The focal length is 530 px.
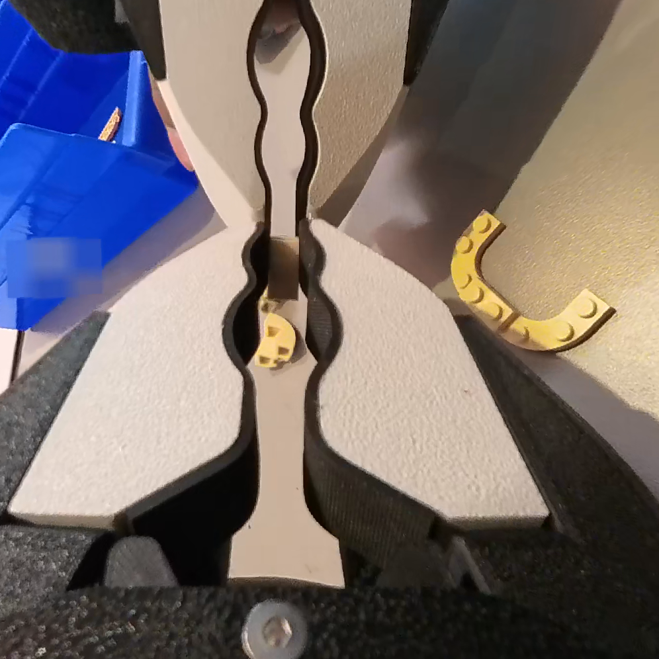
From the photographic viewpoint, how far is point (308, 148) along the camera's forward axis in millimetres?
145

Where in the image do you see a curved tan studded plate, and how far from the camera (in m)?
[491,304], 0.156 m

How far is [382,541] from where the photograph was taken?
0.239 feet

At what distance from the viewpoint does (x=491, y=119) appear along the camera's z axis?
0.174 meters

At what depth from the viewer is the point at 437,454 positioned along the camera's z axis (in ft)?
0.243

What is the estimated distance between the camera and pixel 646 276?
0.449 feet

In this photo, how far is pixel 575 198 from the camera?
0.151 metres

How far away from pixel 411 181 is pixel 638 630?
0.157 meters

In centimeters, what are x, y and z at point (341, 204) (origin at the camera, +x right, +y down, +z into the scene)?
(0.3, -3.7, 14.9)

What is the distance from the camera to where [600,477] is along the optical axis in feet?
0.241

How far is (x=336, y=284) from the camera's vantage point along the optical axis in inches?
4.03

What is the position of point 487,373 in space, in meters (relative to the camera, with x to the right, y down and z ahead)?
(0.024, 0.006, 0.086)
